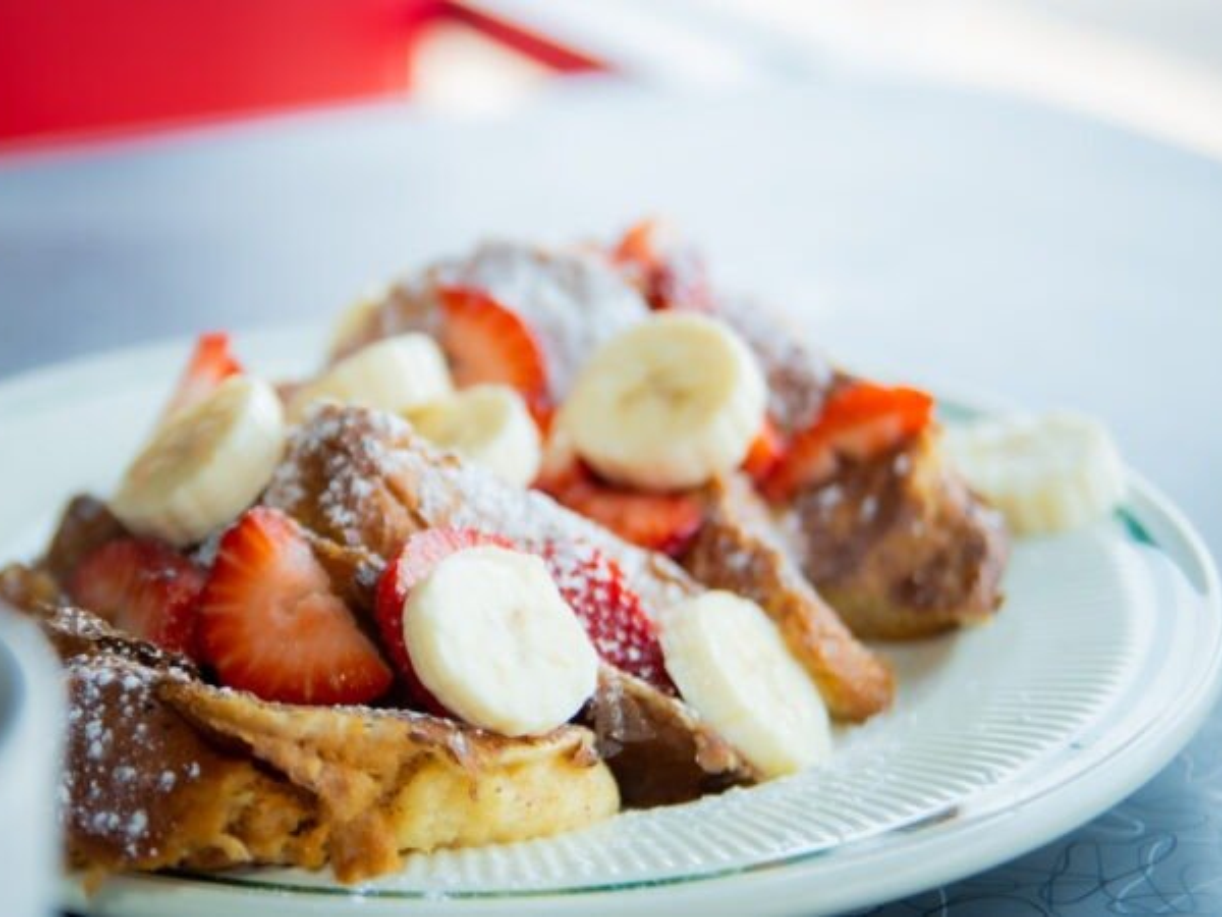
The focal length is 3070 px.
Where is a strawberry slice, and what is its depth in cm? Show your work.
Position in the image: (284, 620)
Opposite edges: (223, 538), (345, 702)
Apparent size = √((345 − 223)² + (702 − 538)²) = 204 px
Actual size ≈ 3.0 cm
Depth = focal length × actual size ÷ apparent size = 3070 × 3.0 ÷ 204 = 45.1 cm
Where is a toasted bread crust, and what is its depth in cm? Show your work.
Position in the image: (284, 769)
Opposite edges: (70, 732), (614, 812)
Apparent size = √((614 − 70)² + (812 − 732)²) = 550 px
Actual size ≈ 7.6 cm
Depth = focal length × actual size ÷ apparent size = 3070 × 7.6 ÷ 550 = 42.4 cm
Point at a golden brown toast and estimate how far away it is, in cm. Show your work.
Position in the image: (797, 402)
Opposite edges: (479, 249), (986, 616)
Apparent size = √((986 − 479)² + (616 − 249)²) = 626 px
Actual size ≈ 11.0 cm
Depth = focal length × actual size ÷ apparent size = 3070 × 11.0 ÷ 626 = 53.9 cm
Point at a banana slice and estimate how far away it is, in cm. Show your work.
Position in the image: (667, 402)
Opposite edges: (569, 435), (760, 371)
Apparent size = √((760 − 569)² + (435 − 371)²) = 201 px
Actual size ≈ 3.5 cm
Depth = focal length × actual size ÷ apparent size = 3070 × 3.5 ÷ 201 = 53.5 cm
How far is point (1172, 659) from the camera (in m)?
0.464
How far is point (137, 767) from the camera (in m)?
0.418
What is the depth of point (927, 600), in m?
0.519
